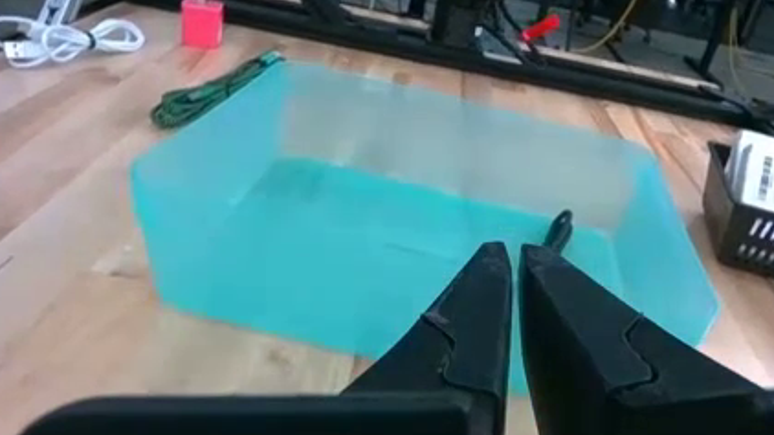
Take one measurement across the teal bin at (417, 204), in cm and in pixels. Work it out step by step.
Actual size: about 25.4 cm
Edge pixels: (136, 159), (717, 301)
Apparent size = sqrt((717 - 136)^2 + (301 - 159)^2) = 598 px
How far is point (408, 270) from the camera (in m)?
0.253
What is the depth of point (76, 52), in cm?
48.3
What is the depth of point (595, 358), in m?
0.067
